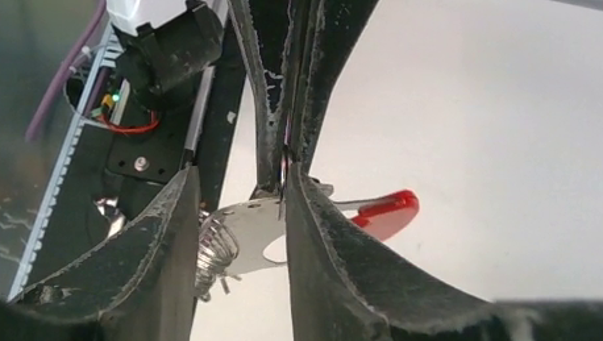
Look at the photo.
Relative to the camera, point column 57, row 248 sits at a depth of 0.51 m.
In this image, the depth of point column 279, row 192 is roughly 0.17 m.
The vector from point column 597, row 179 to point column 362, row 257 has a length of 0.64 m.
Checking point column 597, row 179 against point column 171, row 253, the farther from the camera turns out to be point column 597, row 179.
